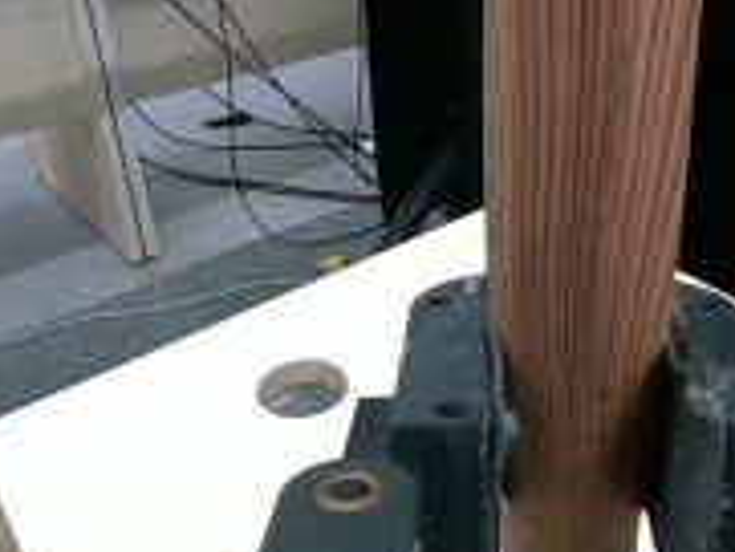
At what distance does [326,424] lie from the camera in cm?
47.3

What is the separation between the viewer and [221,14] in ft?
6.02

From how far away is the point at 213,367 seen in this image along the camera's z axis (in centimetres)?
52.1

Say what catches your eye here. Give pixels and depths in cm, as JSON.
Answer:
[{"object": "upright reddish-brown wooden rod", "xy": [582, 184], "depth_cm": 7.7}]

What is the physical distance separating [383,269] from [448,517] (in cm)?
52.8

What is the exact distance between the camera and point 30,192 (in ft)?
7.59

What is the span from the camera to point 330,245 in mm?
2027

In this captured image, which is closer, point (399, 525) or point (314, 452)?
point (399, 525)

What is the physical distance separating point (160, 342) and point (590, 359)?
5.651 ft

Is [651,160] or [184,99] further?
[184,99]

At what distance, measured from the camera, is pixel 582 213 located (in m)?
0.08

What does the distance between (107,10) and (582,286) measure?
1.78 metres

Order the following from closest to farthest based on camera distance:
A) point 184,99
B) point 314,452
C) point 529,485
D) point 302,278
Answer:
point 529,485 < point 314,452 < point 302,278 < point 184,99

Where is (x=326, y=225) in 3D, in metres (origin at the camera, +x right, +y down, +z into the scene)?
(-0.086, -0.117, 2.090)

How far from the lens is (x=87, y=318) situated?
1835 millimetres

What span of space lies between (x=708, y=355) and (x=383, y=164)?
5.199 feet

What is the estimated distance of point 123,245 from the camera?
1986 millimetres

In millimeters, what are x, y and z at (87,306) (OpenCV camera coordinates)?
(-554, 62, 1873)
